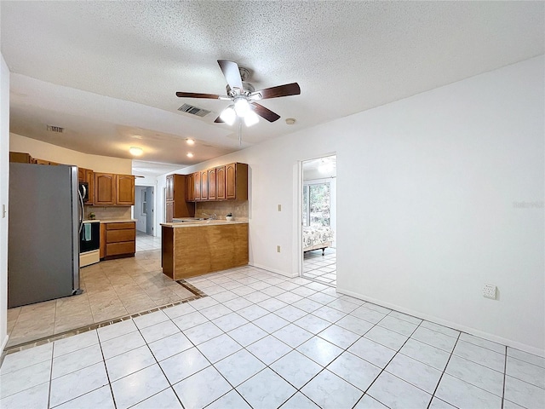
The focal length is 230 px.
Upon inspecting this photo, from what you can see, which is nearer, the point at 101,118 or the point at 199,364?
the point at 199,364

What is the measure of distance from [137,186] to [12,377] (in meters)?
9.80

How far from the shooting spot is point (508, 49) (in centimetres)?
187

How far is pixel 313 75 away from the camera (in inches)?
89.2

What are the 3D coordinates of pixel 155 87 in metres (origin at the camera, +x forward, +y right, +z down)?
(2.49, -1.25, -1.25)

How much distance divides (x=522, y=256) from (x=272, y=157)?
11.6 ft

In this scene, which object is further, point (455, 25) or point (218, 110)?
point (218, 110)

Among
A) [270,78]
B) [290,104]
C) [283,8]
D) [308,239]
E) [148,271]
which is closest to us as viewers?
[283,8]

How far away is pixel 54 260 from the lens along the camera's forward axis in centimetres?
303

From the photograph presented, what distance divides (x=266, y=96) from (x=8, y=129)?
7.81 ft

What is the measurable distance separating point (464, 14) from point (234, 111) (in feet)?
6.22

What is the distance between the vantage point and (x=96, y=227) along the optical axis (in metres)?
4.91

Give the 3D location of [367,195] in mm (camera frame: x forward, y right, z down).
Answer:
(3051, 1246, -117)

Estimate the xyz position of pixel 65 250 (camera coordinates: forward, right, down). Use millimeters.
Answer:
(3080, -2746, 603)

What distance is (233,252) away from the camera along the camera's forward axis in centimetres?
461

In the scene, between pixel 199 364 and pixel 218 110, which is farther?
pixel 218 110

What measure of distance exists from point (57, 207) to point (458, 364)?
15.1ft

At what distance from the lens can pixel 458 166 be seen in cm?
235

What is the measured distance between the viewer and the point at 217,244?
436cm

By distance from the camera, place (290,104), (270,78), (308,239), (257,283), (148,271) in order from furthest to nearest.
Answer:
1. (308,239)
2. (148,271)
3. (257,283)
4. (290,104)
5. (270,78)

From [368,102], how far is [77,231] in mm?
4174

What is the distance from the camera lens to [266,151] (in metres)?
4.56

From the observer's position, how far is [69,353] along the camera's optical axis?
1.93m
